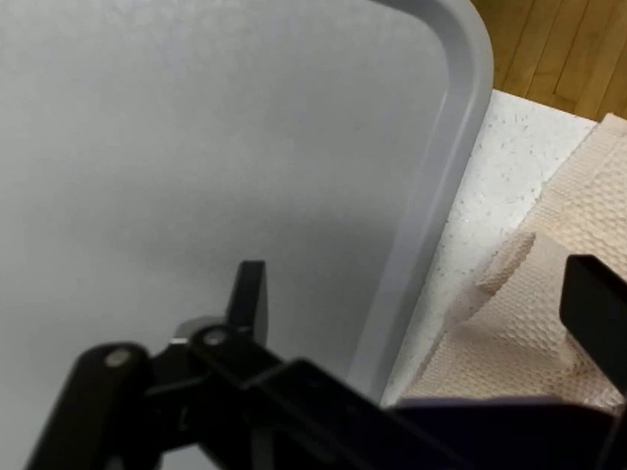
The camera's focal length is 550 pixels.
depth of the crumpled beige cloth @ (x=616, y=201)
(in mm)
roughly 337 mm

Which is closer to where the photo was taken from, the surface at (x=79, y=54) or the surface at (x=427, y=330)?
the surface at (x=79, y=54)

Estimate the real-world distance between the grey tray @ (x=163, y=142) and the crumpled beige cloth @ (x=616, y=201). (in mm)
roughly 273 mm

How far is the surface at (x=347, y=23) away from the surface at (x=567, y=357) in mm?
roughly 232 mm

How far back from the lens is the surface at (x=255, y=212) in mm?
roughly 323 mm

